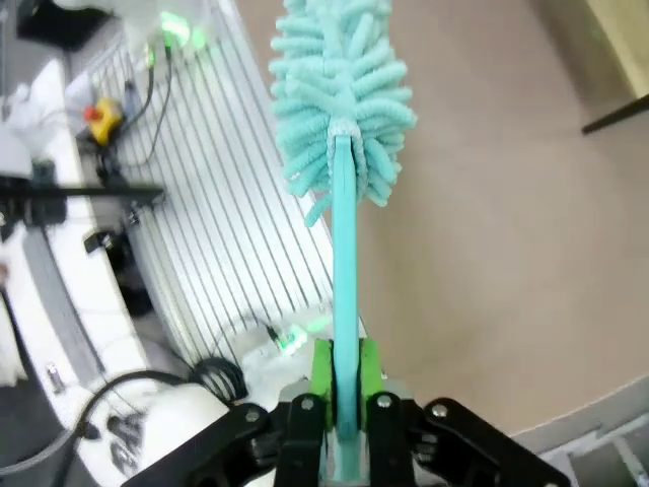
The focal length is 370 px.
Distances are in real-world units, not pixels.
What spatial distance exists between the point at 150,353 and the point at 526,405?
0.770 m

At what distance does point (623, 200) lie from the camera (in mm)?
389

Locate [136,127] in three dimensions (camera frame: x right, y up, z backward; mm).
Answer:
(-441, 294, -746)

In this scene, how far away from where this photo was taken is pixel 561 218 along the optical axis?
0.423 m

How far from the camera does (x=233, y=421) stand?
0.096 meters

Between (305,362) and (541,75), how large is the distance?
1.889ft

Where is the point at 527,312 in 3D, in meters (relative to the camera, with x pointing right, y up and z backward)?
(0.286, -0.085, -0.454)

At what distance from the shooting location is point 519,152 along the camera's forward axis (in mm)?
427

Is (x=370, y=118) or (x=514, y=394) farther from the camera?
(x=514, y=394)

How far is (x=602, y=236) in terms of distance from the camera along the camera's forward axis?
407mm

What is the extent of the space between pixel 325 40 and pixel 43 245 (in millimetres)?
947

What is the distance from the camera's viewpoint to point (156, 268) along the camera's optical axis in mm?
780

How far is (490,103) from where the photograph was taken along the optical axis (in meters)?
0.427

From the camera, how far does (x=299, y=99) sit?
0.140m

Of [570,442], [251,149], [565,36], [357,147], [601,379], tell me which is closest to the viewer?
[357,147]

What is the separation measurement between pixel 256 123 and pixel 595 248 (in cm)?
62.3

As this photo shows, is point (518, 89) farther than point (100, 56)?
No

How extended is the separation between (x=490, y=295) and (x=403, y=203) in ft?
0.579

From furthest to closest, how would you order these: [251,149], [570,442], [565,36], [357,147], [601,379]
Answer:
[570,442] → [251,149] → [601,379] → [565,36] → [357,147]

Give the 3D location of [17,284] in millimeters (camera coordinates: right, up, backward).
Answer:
(-935, -98, -832)

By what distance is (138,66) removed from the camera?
69.8 cm

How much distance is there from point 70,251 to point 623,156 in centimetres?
109.6
